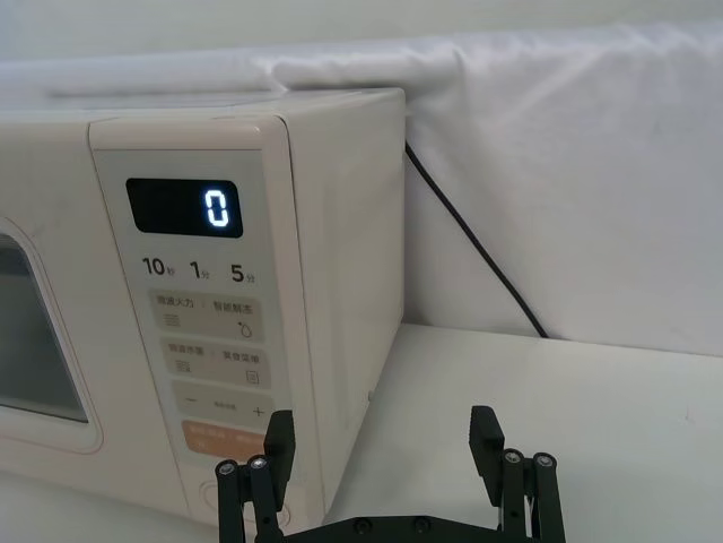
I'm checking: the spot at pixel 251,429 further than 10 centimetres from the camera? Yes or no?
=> Yes
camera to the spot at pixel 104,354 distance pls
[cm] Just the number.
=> 23.8
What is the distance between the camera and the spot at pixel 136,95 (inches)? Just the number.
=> 19.1
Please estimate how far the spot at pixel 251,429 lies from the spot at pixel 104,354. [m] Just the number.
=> 0.090
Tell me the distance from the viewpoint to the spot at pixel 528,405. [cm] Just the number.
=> 39.1
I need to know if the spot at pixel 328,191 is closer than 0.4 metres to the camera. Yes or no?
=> Yes
